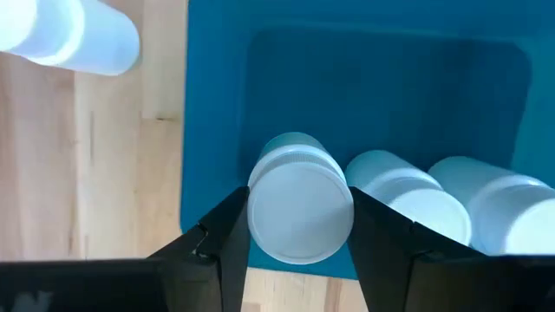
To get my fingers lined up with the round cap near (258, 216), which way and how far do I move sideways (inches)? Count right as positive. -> -0.6
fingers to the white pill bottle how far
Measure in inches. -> 0.6
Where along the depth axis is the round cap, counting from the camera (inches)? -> 3.7
